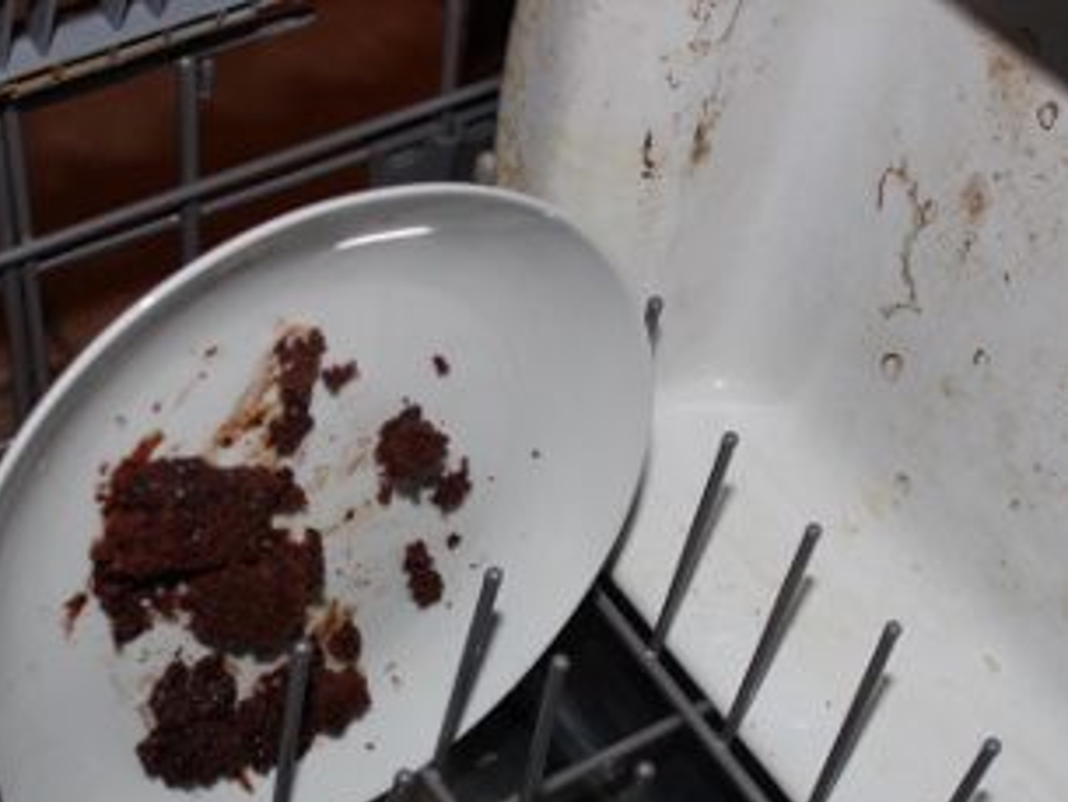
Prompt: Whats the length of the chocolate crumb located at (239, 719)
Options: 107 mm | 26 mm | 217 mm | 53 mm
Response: 53 mm

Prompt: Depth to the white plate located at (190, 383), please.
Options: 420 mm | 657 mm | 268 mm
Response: 657 mm

